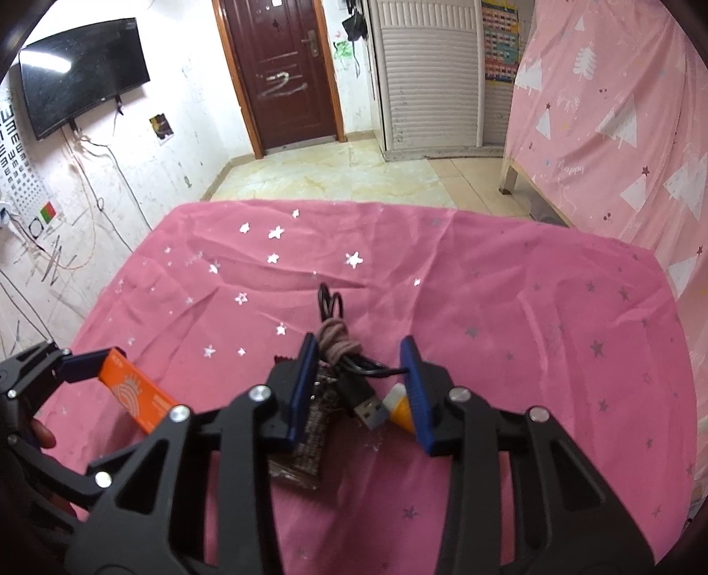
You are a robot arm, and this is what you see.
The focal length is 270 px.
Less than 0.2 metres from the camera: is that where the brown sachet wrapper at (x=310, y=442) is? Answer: yep
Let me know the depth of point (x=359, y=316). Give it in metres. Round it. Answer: 0.16 metres
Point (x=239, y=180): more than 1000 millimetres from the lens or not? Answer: yep
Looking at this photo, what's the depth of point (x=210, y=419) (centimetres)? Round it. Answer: 7 centimetres
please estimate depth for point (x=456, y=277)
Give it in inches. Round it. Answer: 7 inches
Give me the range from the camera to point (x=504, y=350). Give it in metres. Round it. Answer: 0.13 metres
